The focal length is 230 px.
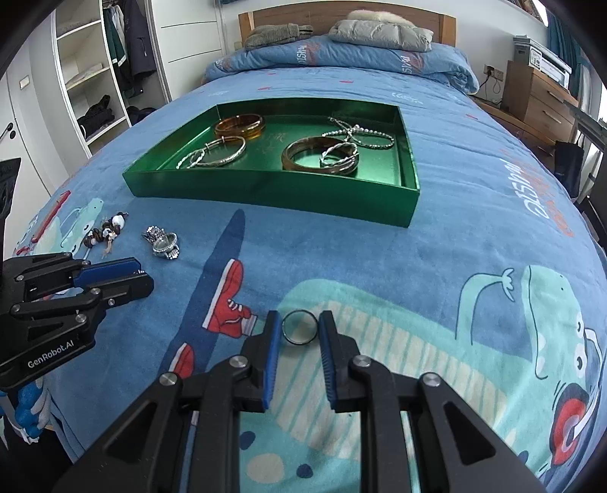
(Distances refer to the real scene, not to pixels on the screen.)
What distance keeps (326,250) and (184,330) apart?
10.4 centimetres

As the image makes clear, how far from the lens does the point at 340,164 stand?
0.19 meters

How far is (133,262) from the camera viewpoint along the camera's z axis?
144mm

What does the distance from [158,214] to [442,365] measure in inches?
10.23

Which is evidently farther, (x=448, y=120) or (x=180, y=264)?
(x=448, y=120)

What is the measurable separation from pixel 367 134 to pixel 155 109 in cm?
171.1

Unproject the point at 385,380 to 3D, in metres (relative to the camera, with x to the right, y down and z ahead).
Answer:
(0.027, 0.040, 0.063)

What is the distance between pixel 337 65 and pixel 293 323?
1.27 metres

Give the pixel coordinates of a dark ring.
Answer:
(300, 327)

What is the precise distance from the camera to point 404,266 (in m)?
0.14

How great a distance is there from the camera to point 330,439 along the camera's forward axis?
8.7 cm

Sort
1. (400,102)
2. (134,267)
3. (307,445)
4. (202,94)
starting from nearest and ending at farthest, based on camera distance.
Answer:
(307,445) → (134,267) → (400,102) → (202,94)

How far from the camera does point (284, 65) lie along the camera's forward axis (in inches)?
38.08

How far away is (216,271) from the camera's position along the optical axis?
0.15m

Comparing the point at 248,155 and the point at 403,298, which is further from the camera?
the point at 248,155

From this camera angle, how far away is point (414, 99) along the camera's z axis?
444 mm

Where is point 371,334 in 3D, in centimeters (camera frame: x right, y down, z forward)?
(3.8, 4.3, 11.7)

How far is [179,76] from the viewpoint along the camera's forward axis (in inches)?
42.35
